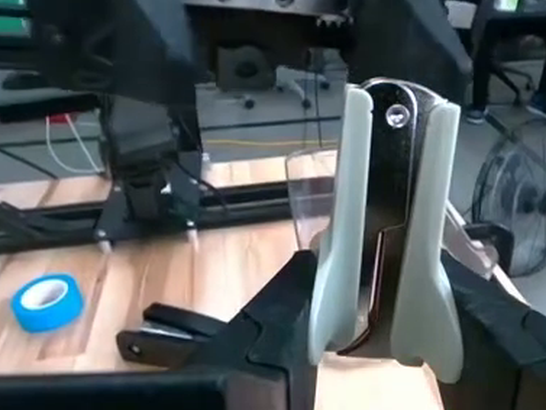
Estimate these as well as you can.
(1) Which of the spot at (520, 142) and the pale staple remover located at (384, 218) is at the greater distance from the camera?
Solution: The spot at (520, 142).
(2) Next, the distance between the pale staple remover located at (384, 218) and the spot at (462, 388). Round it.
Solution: 3 cm.
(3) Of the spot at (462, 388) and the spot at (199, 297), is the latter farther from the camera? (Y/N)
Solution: Y.
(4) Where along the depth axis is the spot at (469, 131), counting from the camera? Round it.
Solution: 286 cm.
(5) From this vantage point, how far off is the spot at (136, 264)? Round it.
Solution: 59 cm.
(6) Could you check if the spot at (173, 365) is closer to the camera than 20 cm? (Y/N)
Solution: N.
